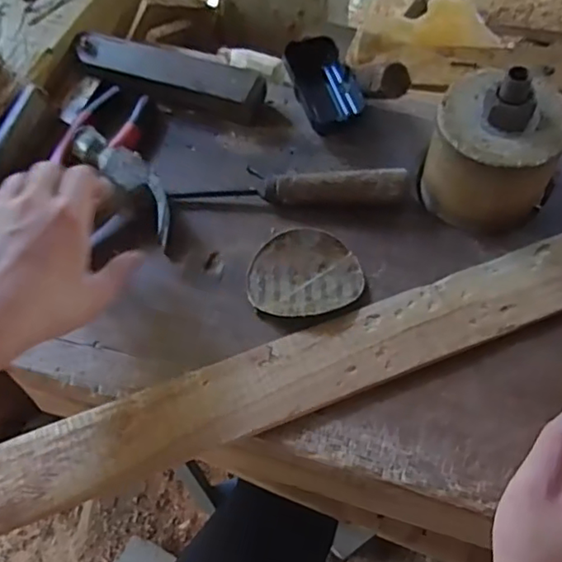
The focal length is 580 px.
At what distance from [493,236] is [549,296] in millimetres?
70

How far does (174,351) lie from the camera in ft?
1.481

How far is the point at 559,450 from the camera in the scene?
319 millimetres

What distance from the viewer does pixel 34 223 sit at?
377 millimetres

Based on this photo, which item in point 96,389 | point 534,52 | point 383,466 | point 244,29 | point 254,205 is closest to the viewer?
point 383,466

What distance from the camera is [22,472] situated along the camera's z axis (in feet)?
1.276

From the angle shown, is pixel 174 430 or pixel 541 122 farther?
pixel 541 122

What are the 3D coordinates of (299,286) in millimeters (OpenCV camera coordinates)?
(16, 9, 471)

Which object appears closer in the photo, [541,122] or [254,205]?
[541,122]

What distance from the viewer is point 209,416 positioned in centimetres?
40.3

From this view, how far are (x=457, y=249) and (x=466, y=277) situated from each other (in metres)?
0.036

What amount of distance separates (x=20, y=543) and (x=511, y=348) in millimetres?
1054

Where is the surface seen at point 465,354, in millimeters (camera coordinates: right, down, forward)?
(139, 58, 429)

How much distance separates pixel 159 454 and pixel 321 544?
1.047 feet

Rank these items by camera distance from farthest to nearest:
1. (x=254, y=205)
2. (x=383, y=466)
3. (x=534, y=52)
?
1. (x=534, y=52)
2. (x=254, y=205)
3. (x=383, y=466)

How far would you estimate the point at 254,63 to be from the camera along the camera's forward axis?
62.2 centimetres

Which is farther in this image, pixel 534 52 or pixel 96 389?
pixel 534 52

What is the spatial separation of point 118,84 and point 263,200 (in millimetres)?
196

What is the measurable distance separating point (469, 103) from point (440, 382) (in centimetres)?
21.8

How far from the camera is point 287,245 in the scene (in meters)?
0.491

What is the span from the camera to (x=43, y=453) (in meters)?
0.395

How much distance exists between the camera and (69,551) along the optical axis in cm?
104.3

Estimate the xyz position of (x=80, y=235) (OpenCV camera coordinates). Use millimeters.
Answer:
(-132, -26, 396)
